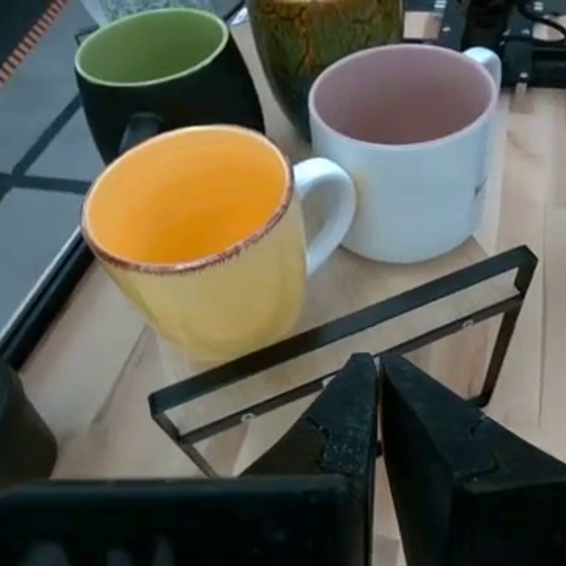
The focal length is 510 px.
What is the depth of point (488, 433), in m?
0.070
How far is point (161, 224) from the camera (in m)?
0.243
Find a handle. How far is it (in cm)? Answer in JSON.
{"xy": [319, 173], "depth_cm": 24.0}
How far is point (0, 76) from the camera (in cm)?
289.6
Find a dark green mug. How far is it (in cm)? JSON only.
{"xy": [159, 63], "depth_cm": 31.2}
